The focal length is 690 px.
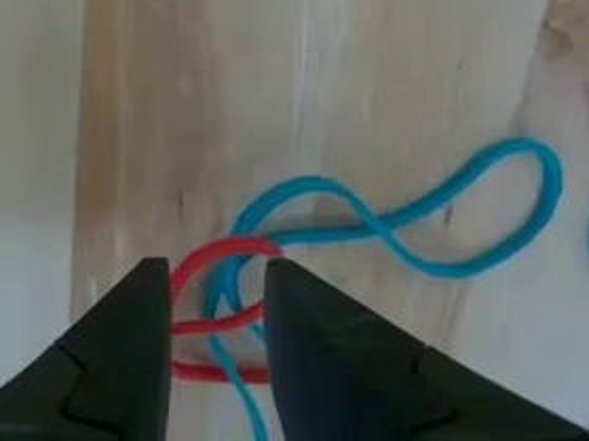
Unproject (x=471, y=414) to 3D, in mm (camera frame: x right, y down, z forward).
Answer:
(15, 17, 66)

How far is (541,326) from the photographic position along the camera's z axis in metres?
0.182

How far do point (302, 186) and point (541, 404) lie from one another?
0.105m

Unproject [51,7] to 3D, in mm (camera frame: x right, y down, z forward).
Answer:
(-35, -31, 93)

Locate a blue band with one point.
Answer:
[404,214]

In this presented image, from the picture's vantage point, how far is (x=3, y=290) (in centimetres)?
10.9

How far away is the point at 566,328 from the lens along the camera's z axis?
18.7cm

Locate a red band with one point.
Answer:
[203, 258]

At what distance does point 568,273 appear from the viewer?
0.178 m

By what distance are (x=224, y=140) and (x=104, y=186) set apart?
22 millimetres

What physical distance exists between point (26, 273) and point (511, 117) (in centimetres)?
9.9

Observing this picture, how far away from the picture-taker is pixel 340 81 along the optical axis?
12.3 cm

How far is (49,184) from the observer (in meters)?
0.105

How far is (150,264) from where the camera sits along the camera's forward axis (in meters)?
0.101

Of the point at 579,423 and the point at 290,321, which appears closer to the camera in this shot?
the point at 290,321

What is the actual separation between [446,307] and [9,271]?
97mm

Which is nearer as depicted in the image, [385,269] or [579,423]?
[385,269]

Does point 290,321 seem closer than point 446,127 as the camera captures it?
Yes

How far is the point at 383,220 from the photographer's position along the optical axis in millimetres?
142
